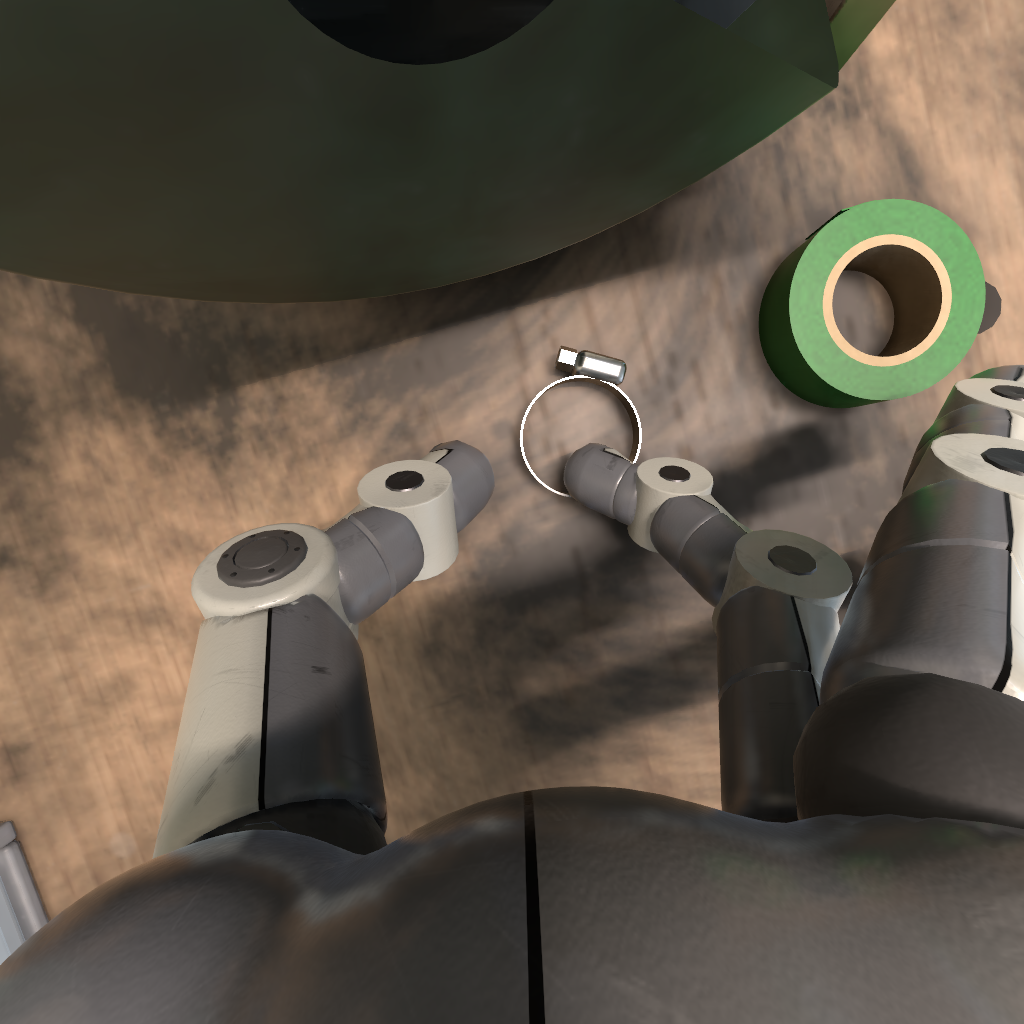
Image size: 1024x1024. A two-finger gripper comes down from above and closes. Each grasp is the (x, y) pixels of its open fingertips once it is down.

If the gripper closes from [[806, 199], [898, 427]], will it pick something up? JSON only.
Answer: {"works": true}

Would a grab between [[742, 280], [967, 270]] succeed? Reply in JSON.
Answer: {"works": true}

